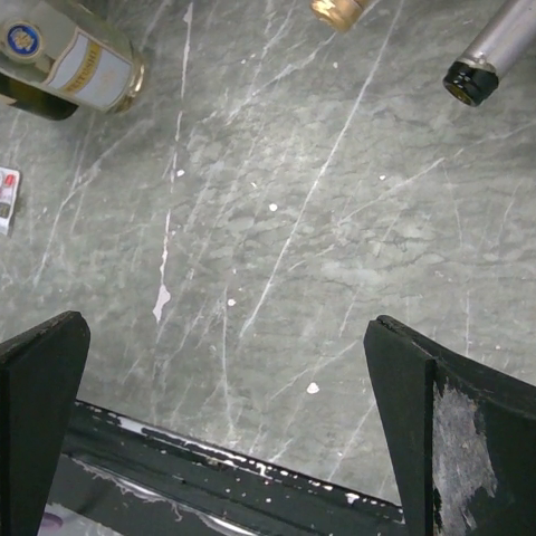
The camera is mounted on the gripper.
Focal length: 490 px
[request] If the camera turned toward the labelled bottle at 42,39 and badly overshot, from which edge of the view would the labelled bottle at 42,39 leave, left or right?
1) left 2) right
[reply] 2
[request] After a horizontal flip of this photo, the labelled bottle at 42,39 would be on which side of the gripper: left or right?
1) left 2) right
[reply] 2
